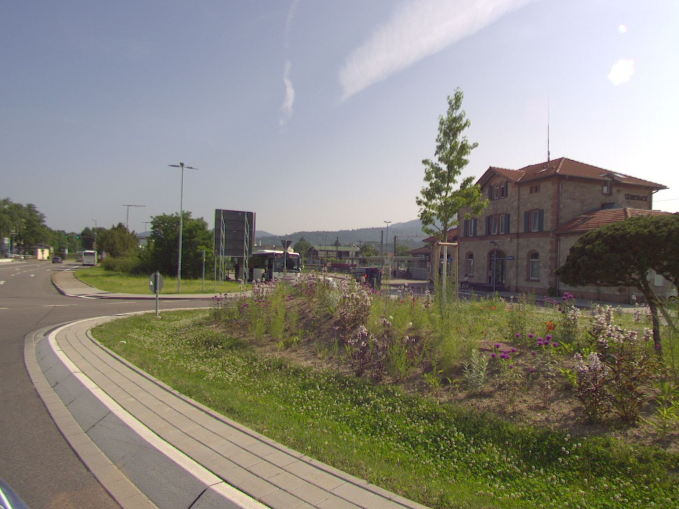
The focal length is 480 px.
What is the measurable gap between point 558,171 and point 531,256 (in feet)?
21.6

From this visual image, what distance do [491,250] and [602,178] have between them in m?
10.4

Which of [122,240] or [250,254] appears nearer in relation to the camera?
[250,254]

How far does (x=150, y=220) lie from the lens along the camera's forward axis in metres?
52.0

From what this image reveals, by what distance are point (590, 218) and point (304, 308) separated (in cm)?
2855

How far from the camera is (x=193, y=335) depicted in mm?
10756

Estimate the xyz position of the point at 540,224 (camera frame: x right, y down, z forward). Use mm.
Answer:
(15030, -2150, 34799)

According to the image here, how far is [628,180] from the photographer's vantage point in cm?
3588

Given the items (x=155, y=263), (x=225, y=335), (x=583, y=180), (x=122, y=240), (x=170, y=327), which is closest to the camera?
(x=225, y=335)

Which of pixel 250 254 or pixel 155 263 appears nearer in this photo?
pixel 250 254

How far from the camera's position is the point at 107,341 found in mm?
9323

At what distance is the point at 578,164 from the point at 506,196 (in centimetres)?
677

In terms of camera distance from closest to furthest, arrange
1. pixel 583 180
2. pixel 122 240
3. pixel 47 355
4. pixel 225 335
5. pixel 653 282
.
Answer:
pixel 653 282 → pixel 47 355 → pixel 225 335 → pixel 583 180 → pixel 122 240

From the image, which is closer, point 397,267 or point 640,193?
point 640,193

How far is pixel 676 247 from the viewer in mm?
6320

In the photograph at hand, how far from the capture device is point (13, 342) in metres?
10.4

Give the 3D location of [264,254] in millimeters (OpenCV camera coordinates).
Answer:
(-7043, 20, 46299)

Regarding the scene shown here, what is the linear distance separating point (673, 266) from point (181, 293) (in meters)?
31.3

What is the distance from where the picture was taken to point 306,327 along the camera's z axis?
9169 millimetres

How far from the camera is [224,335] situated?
10.1 metres

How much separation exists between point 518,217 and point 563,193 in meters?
4.47

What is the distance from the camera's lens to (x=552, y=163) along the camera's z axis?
40.1 m

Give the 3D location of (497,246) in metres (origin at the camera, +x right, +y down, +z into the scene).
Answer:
(13.42, -0.70, 39.72)
